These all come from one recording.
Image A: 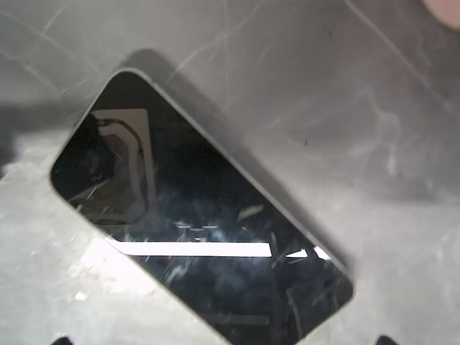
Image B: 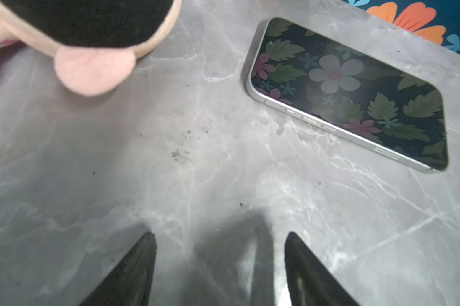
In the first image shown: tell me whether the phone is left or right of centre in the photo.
Left.
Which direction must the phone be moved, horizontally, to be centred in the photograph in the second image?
Left.
